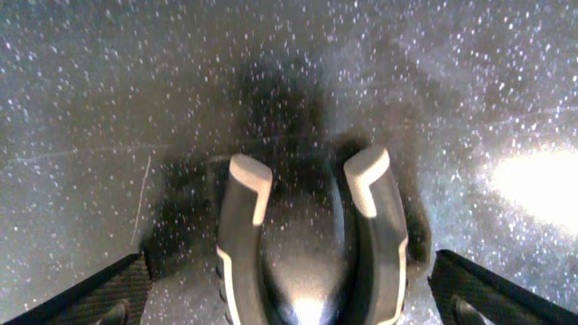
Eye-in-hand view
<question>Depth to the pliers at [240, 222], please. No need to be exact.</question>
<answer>The depth is 8 centimetres.</answer>
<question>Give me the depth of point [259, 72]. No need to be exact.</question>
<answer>About 8 centimetres.</answer>
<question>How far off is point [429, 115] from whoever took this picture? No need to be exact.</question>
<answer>It's about 9 centimetres away.</answer>
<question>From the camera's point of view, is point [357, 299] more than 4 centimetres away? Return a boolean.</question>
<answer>true</answer>
